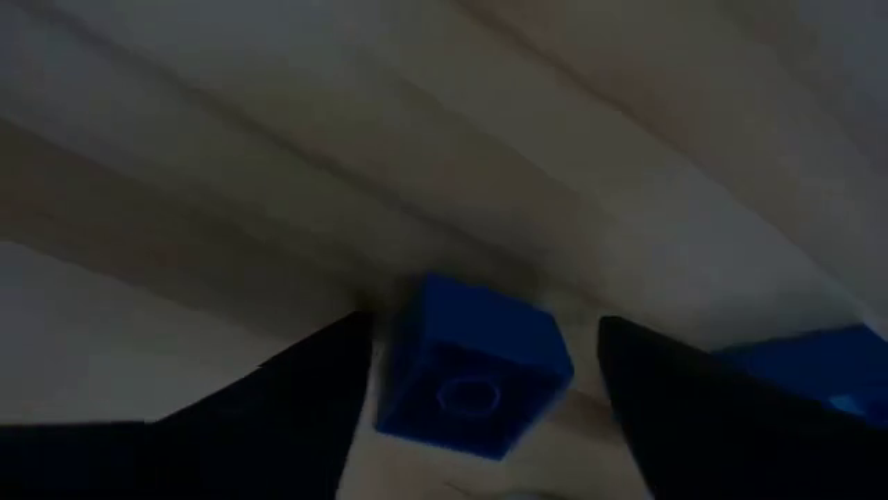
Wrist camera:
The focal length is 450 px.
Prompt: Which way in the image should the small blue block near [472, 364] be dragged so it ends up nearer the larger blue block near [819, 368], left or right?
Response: Right.

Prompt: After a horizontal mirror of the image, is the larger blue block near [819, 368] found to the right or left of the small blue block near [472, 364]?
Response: Left.

